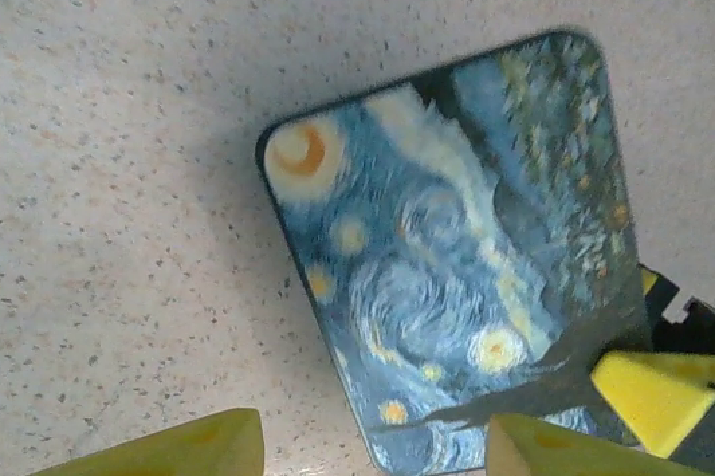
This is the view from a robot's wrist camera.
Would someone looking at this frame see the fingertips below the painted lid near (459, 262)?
yes
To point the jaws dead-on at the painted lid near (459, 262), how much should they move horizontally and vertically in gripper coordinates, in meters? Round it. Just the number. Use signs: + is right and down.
(0.03, 0.02)
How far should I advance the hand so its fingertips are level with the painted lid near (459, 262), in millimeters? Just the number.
107
